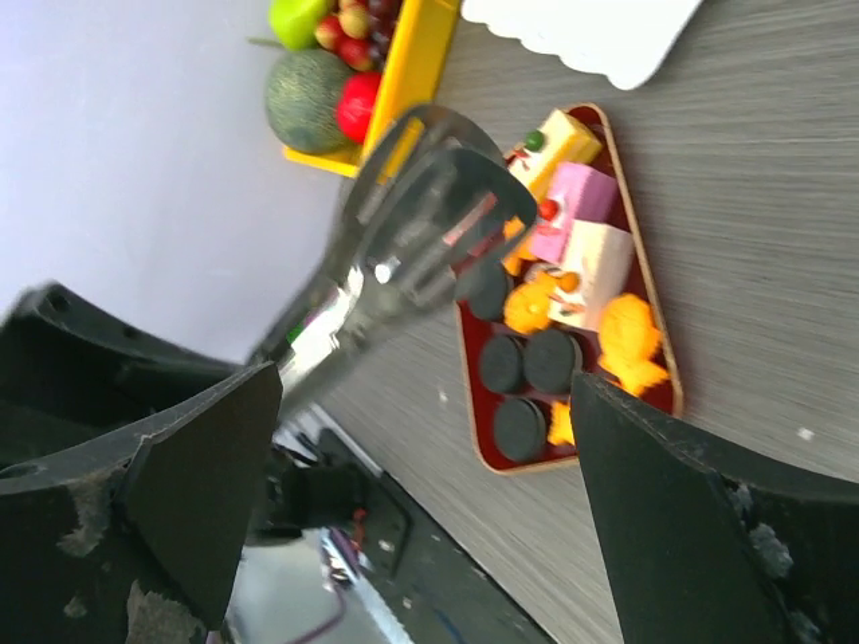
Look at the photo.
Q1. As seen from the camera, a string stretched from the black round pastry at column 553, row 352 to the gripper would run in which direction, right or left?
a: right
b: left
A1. b

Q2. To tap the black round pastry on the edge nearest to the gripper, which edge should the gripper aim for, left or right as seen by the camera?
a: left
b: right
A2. a

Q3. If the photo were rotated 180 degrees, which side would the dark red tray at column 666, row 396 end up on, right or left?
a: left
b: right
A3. a

